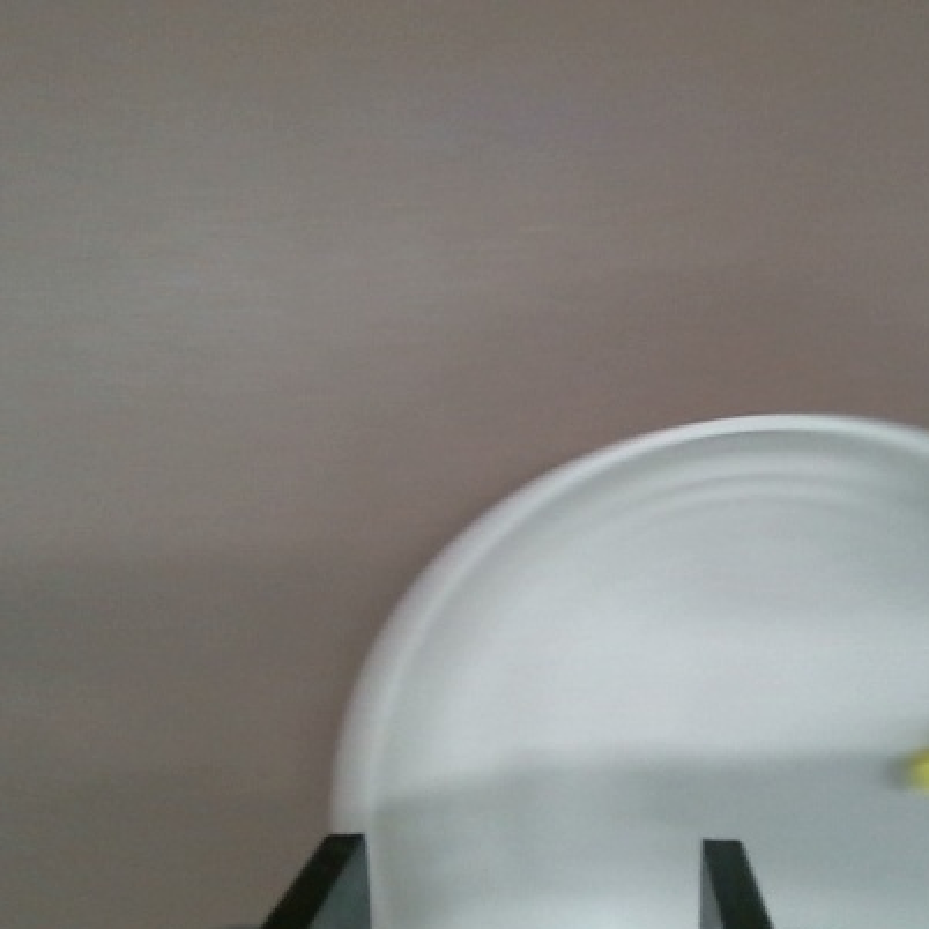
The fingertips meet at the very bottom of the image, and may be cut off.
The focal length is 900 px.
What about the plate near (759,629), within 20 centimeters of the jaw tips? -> yep
